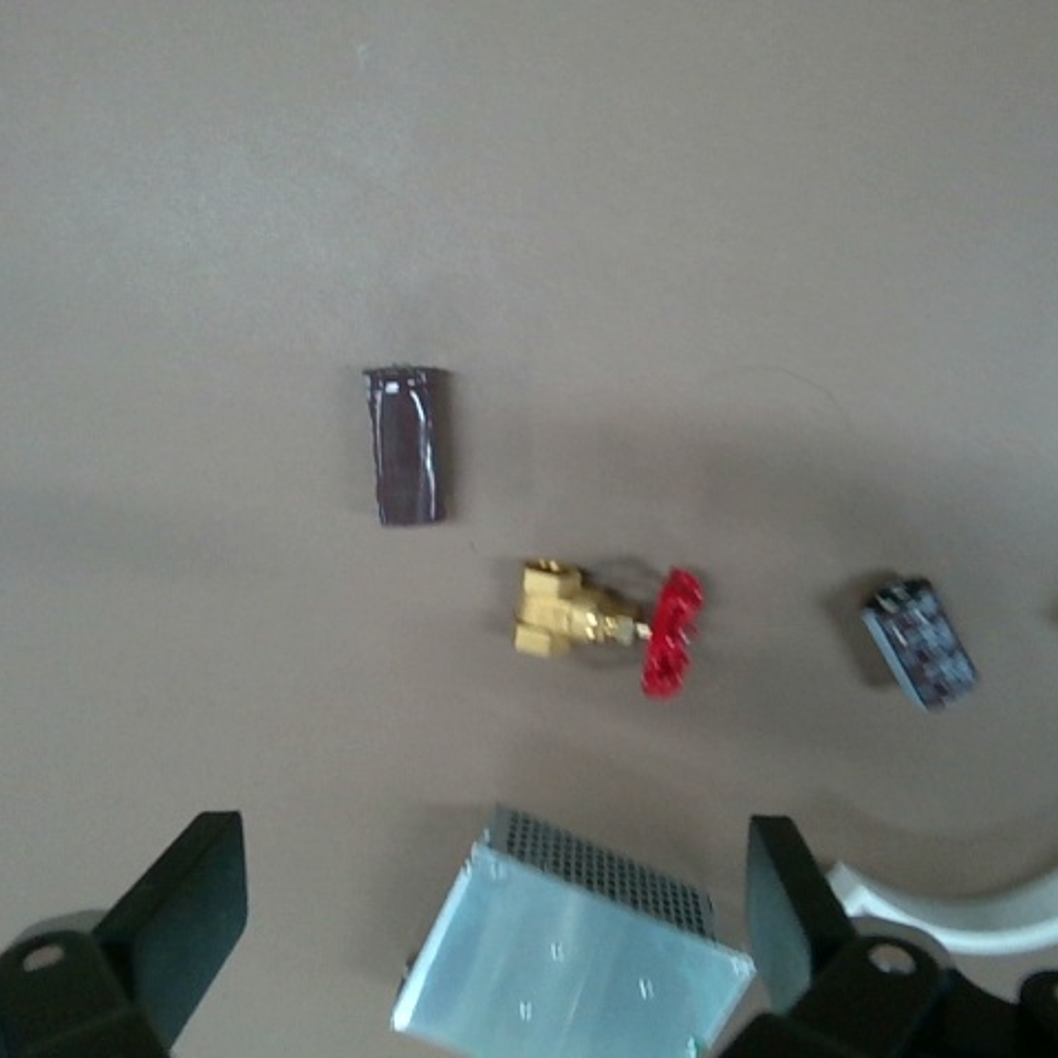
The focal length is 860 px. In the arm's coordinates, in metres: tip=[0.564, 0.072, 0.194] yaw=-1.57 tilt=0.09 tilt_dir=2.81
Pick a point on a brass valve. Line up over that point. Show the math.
Brass valve: pixel (565, 611)
Where the gripper would land: (537, 614)
Error right in the image ≈ 0.011 m
Error up in the image ≈ 0.002 m
Image right, in the arm's axes = (cos(yaw), sin(yaw)) = (cos(-1.57), sin(-1.57)) = (0.001, -1.000)
Image up, in the arm's axes = (-sin(yaw), cos(yaw)) = (1.000, 0.001)
Move = error right × image right + error up × image up = 0.011 × (0.001, -1.000) + 0.002 × (1.000, 0.001) = (0.002, -0.011) m
Target = tip + move = (0.564, 0.072) + (0.002, -0.011) = (0.566, 0.061) m
Length of the move = √(0.002² + (-0.011)²) = 0.011 m
Lined up already (within 0.02 m)? 0.011 < 0.02, so yes
